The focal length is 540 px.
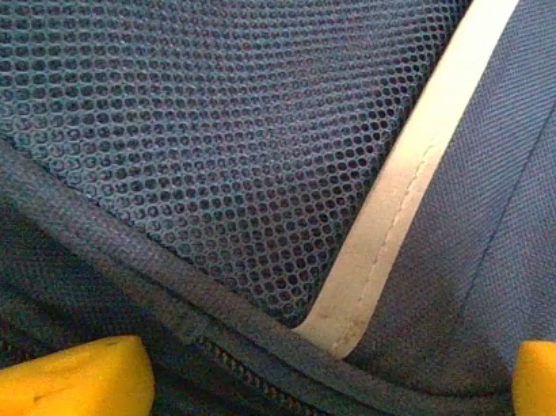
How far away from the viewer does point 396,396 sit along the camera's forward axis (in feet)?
0.302

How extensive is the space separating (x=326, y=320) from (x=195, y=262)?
0.024 meters

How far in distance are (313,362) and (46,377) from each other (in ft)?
0.131

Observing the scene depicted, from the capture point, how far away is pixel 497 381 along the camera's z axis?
99 millimetres

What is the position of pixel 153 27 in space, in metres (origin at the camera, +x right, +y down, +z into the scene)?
(-0.020, -0.029, 0.086)

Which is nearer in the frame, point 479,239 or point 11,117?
point 11,117

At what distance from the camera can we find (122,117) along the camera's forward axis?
8.3cm

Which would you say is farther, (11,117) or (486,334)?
(486,334)

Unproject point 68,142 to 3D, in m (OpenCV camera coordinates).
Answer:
(-0.031, -0.010, 0.081)

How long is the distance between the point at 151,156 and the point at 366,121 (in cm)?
3.7

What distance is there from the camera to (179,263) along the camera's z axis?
84 mm

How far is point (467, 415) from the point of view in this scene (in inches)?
3.80

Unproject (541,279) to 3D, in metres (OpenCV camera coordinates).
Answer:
(0.052, 0.014, 0.102)

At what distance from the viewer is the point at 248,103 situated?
0.090 meters

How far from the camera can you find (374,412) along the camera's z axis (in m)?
0.093

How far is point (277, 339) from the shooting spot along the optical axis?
0.287 feet

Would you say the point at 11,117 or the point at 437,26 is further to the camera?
the point at 437,26

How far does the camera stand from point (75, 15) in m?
0.082

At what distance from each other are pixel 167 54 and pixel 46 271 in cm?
4.0

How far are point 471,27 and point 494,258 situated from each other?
0.045 m

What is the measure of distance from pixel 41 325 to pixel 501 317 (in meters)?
0.081
